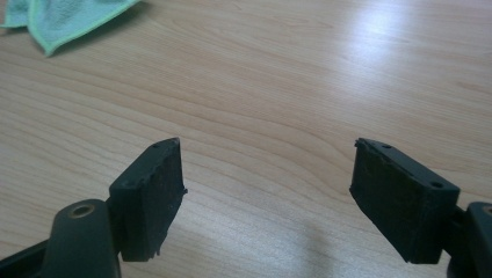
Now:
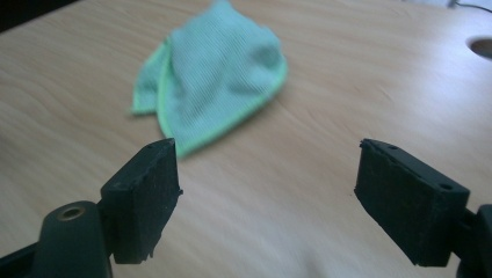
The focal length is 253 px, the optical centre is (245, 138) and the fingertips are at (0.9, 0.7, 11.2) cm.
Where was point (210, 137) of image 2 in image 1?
[78, 35]
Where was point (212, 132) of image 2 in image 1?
[81, 31]
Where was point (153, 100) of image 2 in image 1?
[25, 17]
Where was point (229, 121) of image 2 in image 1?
[96, 22]
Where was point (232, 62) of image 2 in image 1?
out of view
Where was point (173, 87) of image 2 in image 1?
[43, 3]
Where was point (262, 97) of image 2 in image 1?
[126, 4]
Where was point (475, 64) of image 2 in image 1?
out of view
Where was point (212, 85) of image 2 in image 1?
out of view
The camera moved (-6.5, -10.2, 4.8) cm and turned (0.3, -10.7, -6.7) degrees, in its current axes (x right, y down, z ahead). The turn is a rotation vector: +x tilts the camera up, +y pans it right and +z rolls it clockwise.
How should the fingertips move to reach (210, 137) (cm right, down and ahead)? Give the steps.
Same point in image 1: (78, 35)
Lens distortion: small
With the camera's turn undone = (78, 35) rotated by (-0.3, 10.7, 6.7) degrees = (151, 31)
Parallax in y = 31 - 137 = -106 px
Pixels from centre = 31 - 138 = -107 px
Depth = (focal length · move down - pixels from centre · move ahead) / parallax = (253 · (-10.2) - (-107) · 4.8) / (-106) = (-2580.6 - (-513.6)) / (-106) = -2067 / (-106) = 19.5 cm
Right of the camera = (x - centre x) · depth / focal length = (210 - 245) · 19.5 / 253 = -2.7 cm
Down from the camera = (y - centre y) · depth / focal length = (137 - 138) · 19.5 / 253 = -0.1 cm
From the fingertips = (right, down, depth) - fingertips = (-2.7, -0.1, 19.5) - (0.9, 0.7, 11.2) = (-3.6, -0.8, 8.3) cm
Would the fingertips close on that exact spot? no
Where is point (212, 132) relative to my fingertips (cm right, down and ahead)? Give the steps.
Same point in image 1: (81, 31)
Lens distortion: small
With the camera's turn undone = (81, 31) rotated by (-0.3, 10.7, 6.7) degrees = (153, 28)
Parallax in y = 28 - 132 = -104 px
Pixels from centre = 28 - 138 = -110 px
Depth = (focal length · move down - pixels from centre · move ahead) / parallax = (253 · (-10.2) - (-110) · 4.8) / (-104) = (-2580.6 - (-528)) / (-104) = -2052.6 / (-104) = 19.7 cm
Right of the camera = (x - centre x) · depth / focal length = (212 - 245) · 19.7 / 253 = -2.6 cm
Down from the camera = (y - centre y) · depth / focal length = (132 - 138) · 19.7 / 253 = -0.5 cm
From the fingertips = (right, down, depth) - fingertips = (-2.6, -0.5, 19.7) - (0.9, 0.7, 11.2) = (-3.5, -1.2, 8.5) cm
Would the fingertips close on that exact spot? no
